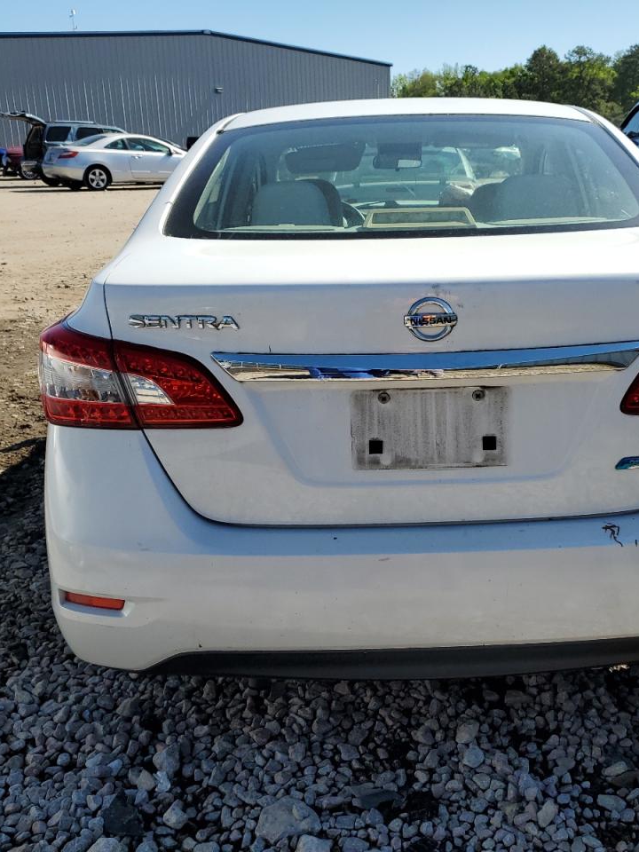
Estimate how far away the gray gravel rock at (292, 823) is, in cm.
217.4
